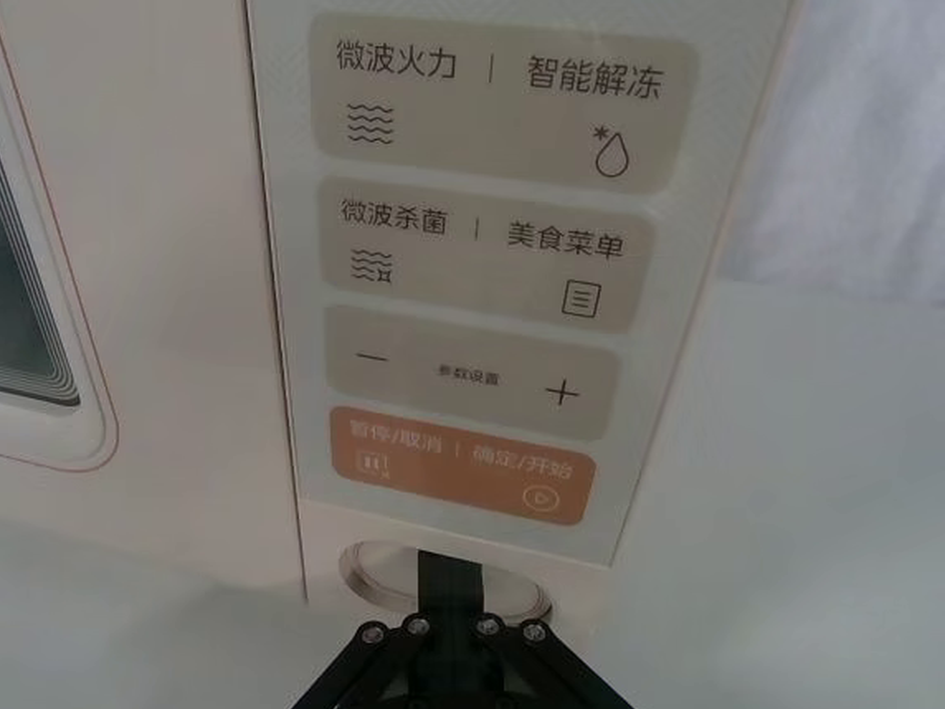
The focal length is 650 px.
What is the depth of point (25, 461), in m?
0.193
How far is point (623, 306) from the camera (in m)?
0.113
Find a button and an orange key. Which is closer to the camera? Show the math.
Button: at (370, 569), depth ≈ 17.7 cm
Orange key: at (458, 466), depth ≈ 14.5 cm
Compare the depths: 14.5 < 17.7
Closer: orange key
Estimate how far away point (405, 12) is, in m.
0.096
